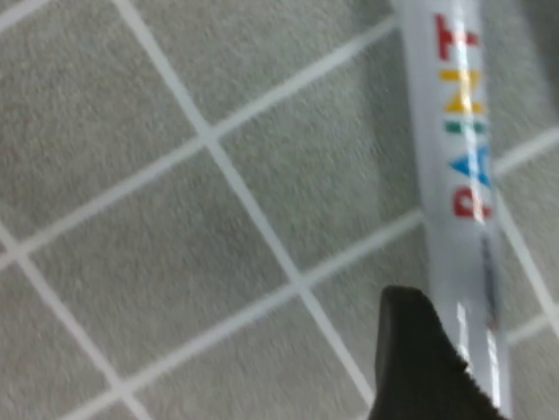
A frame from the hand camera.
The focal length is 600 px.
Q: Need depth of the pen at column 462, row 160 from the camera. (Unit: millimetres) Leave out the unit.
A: 124
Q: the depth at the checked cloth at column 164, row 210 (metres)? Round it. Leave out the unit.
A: 0.13
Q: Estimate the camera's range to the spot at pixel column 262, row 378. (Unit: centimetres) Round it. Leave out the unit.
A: 14
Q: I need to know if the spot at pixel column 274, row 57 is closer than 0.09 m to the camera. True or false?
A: false
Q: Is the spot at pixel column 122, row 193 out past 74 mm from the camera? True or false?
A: true
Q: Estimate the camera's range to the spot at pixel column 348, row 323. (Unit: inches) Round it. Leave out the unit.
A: 5
